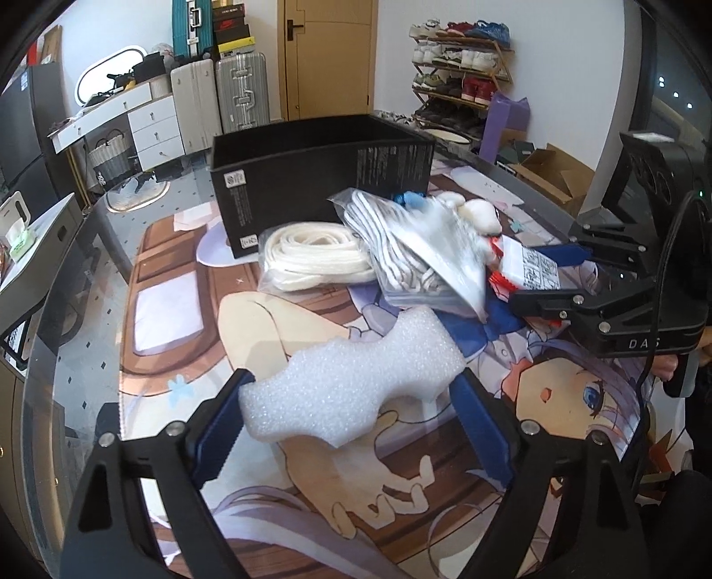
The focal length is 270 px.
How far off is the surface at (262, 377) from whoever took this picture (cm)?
Roughly 13.4 cm

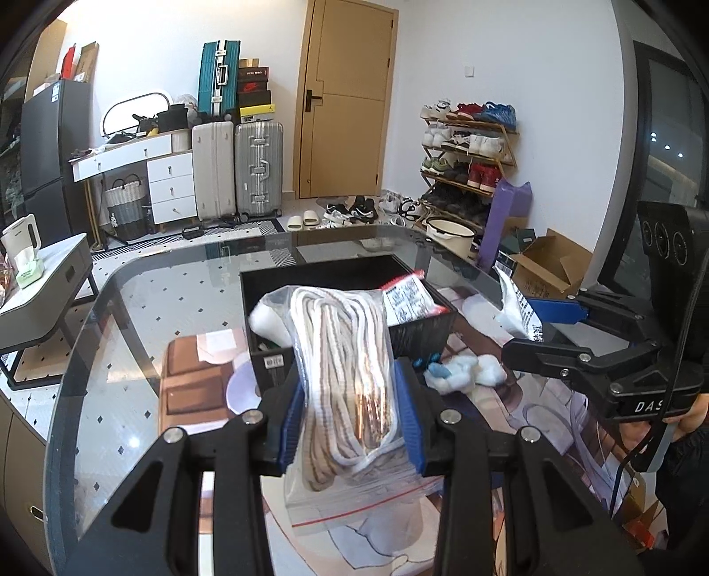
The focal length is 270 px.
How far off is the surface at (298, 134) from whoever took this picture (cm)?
Roughly 208.1 cm

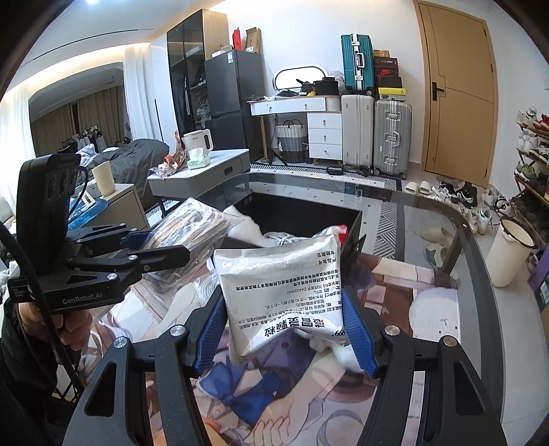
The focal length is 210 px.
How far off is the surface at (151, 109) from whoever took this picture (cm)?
Roughly 253.5 cm

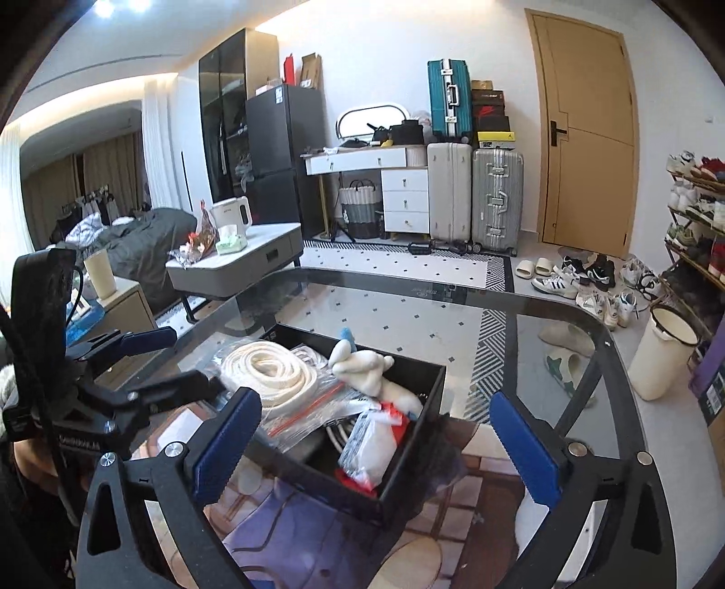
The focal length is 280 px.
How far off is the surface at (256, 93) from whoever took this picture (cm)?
Roughly 175.9 cm

